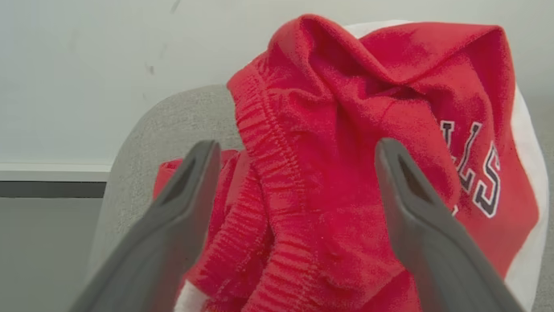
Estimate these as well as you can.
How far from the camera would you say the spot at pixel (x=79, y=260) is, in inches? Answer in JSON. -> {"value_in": 22.0}
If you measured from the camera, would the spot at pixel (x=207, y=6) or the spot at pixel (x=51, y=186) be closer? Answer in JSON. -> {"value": "spot at pixel (x=207, y=6)"}
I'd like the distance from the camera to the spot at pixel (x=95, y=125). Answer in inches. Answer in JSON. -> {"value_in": 23.0}
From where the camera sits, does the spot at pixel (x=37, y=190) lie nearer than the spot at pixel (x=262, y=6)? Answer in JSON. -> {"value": false}
